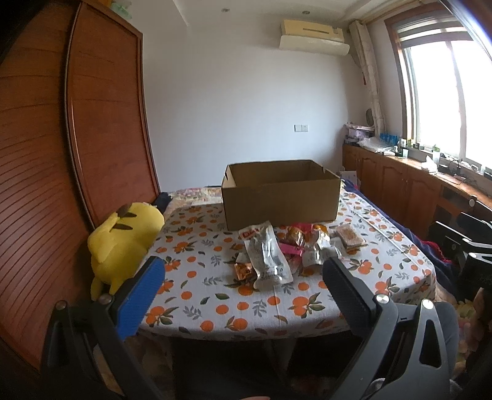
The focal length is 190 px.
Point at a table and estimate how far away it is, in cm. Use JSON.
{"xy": [215, 311], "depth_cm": 27.0}
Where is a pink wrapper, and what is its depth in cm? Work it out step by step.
Location: (291, 248)
Edges: (279, 247), (302, 252)
Size in pixels = √((302 − 279)² + (252 − 247)²) = 24 px
Real size ≈ 4.6 cm
Distance from the camera = focal length × real size ÷ size in pixels = 190 × 4.6 ÷ 24 = 36.4 cm
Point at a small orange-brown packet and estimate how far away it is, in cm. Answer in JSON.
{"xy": [244, 271], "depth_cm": 33.6}
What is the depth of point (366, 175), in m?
1.75
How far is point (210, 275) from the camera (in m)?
0.35
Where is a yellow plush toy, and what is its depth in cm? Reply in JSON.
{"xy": [123, 240], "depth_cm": 57.2}
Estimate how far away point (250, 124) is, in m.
2.04
